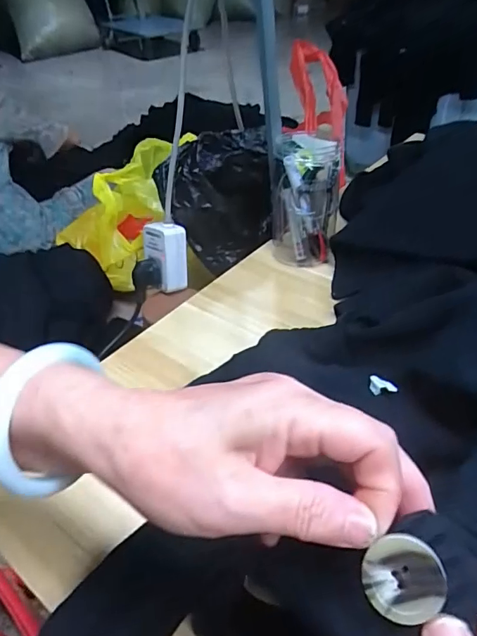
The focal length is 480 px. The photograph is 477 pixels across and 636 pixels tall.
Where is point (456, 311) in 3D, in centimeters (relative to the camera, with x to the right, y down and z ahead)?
(17.3, -0.5, 38.1)

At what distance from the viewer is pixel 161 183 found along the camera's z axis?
0.66m

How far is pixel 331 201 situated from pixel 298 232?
0.179ft

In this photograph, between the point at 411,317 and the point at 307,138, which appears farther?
the point at 307,138

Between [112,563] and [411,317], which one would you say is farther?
[411,317]

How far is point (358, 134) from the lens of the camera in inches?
91.65

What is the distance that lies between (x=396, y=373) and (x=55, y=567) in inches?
11.61

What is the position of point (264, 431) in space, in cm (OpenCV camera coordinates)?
(0.9, 3.9, 16.6)

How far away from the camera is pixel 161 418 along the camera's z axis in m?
0.17

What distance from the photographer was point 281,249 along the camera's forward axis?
2.185ft

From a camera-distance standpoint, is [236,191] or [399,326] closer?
[399,326]

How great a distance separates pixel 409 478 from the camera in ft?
0.60

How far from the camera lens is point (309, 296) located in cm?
59.2

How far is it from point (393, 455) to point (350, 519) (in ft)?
0.09

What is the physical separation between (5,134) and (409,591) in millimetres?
1544

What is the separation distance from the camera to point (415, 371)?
370 mm

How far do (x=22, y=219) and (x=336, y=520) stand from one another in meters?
1.43

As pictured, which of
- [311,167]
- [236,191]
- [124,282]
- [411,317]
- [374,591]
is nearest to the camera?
[374,591]

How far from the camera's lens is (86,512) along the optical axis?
1.230ft

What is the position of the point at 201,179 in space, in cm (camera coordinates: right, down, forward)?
(-4.7, -17.8, 61.6)

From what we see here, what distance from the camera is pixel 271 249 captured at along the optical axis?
0.67 meters

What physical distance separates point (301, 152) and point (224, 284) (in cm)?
18.8

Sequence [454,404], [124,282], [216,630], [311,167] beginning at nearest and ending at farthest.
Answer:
[216,630] → [454,404] → [311,167] → [124,282]
